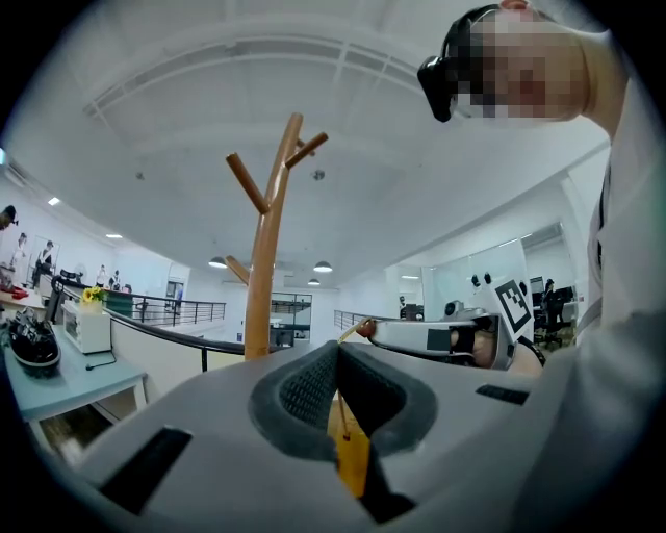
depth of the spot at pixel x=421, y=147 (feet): 6.6
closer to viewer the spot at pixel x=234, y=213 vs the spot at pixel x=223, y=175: spot at pixel x=223, y=175
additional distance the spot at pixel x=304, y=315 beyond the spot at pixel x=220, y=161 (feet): 15.9
